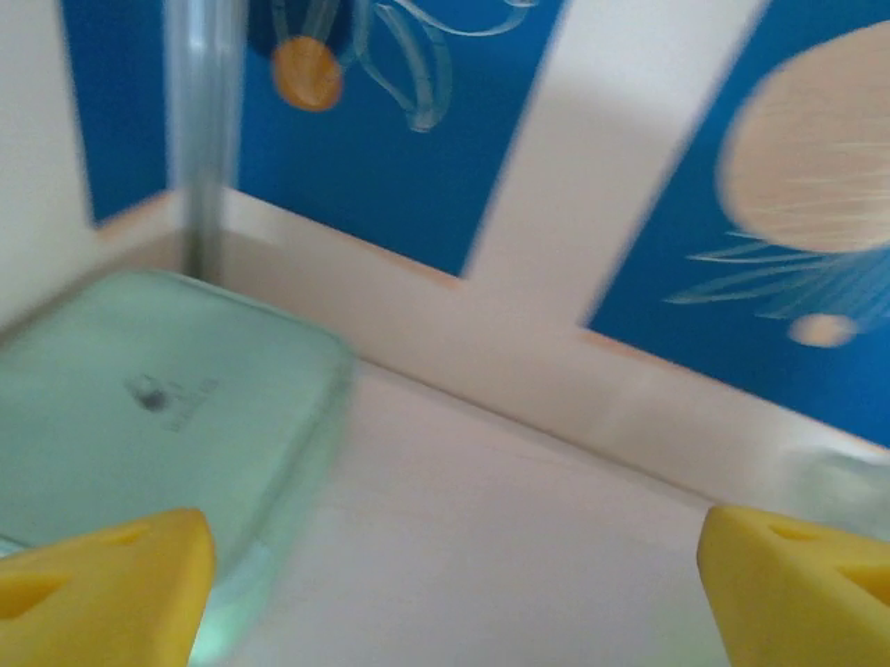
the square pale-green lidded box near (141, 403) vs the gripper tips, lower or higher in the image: higher
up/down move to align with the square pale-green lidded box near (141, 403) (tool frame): 0.132 m down
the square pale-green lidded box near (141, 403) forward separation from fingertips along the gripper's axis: 0.242 m
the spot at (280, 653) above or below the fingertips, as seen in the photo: below
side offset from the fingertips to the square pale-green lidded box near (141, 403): 0.211 m left
